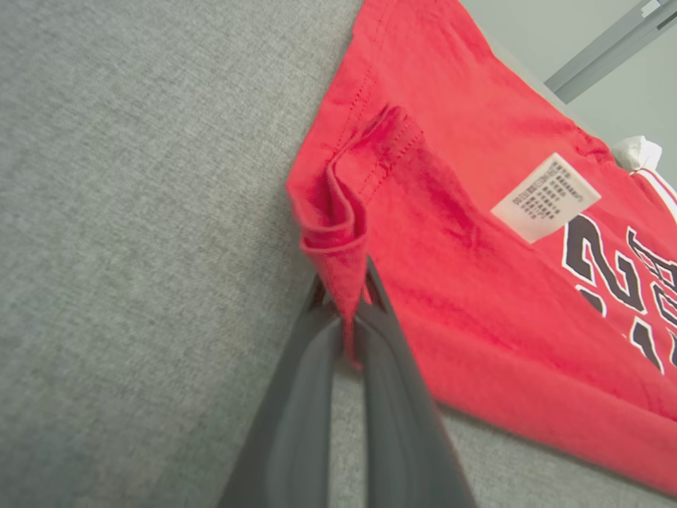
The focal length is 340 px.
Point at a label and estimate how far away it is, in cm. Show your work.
Position in the image: (545, 198)
Endpoints: (515, 231), (578, 173)
Size in pixels = sqrt((578 - 515)^2 + (231 - 173)^2) = 86 px
Physical size ≈ 3.2 cm
Distance from the camera = focal length * physical size / size in pixels = 340 * 3.2 / 86 = 12.7 cm
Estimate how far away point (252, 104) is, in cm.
12.3
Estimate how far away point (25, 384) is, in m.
0.072
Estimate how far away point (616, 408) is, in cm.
13.6
